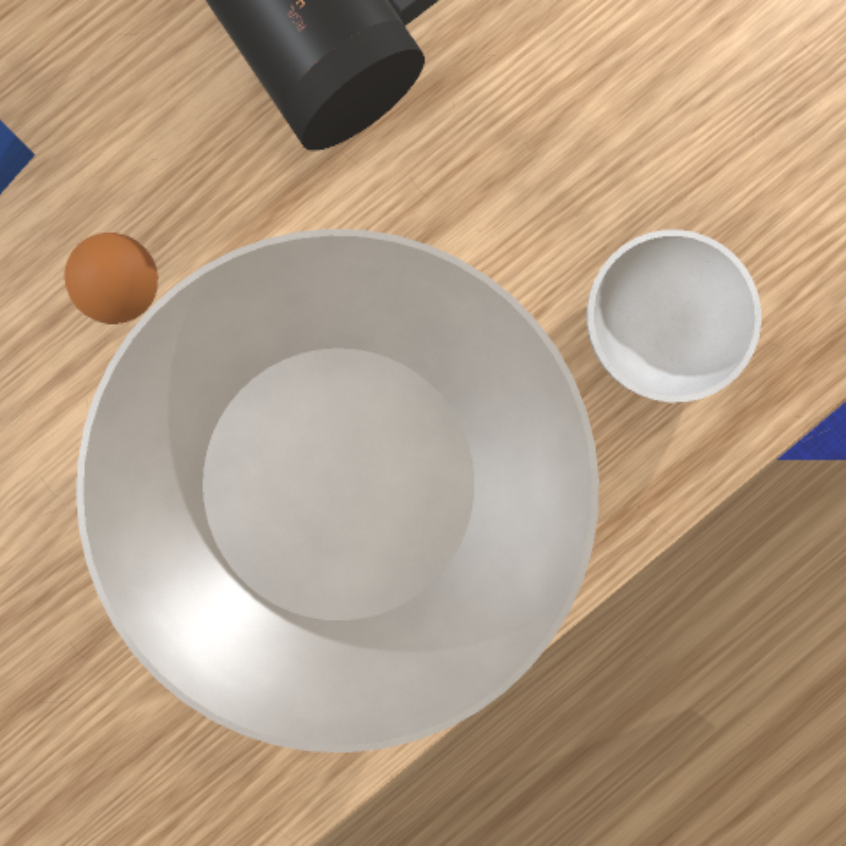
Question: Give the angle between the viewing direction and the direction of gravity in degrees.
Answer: 6 degrees

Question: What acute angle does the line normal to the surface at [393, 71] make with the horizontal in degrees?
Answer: 0 degrees

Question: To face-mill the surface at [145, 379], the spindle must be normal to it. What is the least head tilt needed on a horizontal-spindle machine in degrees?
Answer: 34 degrees

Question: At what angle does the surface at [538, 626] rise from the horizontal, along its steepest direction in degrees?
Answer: 60 degrees

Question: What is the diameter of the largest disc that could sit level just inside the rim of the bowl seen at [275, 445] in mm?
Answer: 213 millimeters

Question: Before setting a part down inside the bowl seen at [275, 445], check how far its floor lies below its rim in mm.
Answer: 56 millimeters

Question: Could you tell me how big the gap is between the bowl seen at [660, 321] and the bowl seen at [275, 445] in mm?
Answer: 40 millimeters

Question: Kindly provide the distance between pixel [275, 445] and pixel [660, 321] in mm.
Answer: 199 millimeters

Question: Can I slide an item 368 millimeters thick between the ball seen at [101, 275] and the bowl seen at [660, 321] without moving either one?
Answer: nope

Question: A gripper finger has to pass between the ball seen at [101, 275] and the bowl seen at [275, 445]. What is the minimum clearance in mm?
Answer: 30 millimeters

